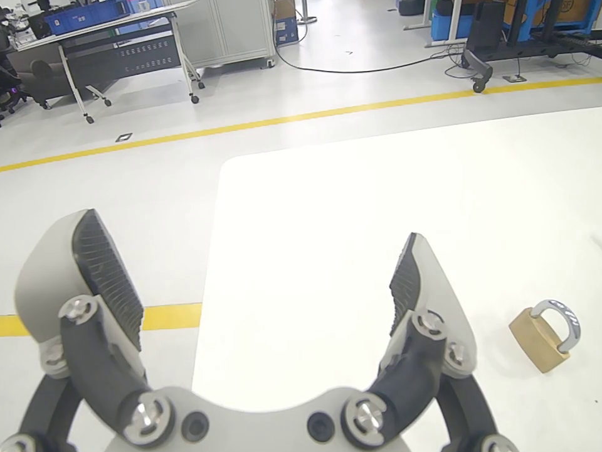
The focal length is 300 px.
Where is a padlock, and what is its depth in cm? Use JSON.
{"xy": [538, 340], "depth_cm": 22.8}
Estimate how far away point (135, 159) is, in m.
2.123
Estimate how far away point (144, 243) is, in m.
1.496
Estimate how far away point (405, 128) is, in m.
1.821
